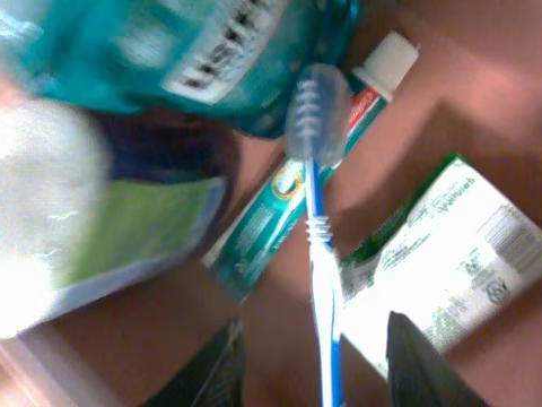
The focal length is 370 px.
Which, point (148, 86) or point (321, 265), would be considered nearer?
point (148, 86)

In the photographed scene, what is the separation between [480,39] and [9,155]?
168mm

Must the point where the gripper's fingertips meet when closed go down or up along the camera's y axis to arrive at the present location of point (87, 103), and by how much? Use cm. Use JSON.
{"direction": "up", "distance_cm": 5.7}

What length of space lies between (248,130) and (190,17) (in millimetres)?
77

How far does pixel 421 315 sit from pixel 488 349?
53mm

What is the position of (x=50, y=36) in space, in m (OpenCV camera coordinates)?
(-0.039, -0.030, 0.068)

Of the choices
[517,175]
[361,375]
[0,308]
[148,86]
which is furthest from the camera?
[361,375]

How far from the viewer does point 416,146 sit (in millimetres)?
163

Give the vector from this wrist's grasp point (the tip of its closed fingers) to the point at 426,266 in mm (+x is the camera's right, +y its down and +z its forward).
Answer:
(52, -11, 41)

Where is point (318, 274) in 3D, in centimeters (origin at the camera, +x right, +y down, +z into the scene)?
(1.9, 2.7, 13.9)

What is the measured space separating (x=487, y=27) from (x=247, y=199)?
12.9cm

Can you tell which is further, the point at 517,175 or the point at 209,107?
the point at 517,175

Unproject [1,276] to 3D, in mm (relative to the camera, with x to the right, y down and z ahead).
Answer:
(-74, 20, 108)

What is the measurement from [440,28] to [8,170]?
166 mm

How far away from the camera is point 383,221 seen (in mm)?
171

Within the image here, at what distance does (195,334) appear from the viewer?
204 millimetres

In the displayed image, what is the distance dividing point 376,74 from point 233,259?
114mm

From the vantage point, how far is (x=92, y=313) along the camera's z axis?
170mm

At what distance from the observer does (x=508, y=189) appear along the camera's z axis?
15.0 cm

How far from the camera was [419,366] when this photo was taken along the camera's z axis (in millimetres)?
64

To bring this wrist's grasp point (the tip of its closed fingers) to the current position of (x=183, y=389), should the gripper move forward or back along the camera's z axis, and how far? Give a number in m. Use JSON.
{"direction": "back", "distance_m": 0.032}

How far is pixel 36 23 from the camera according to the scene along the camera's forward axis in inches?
2.58

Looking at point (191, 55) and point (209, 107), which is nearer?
point (191, 55)

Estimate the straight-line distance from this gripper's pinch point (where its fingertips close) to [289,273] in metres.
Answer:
0.097

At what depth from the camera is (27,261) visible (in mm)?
110

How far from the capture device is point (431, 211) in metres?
0.136

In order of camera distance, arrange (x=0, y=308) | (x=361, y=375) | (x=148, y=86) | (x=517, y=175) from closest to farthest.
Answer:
(x=148, y=86) < (x=0, y=308) < (x=517, y=175) < (x=361, y=375)
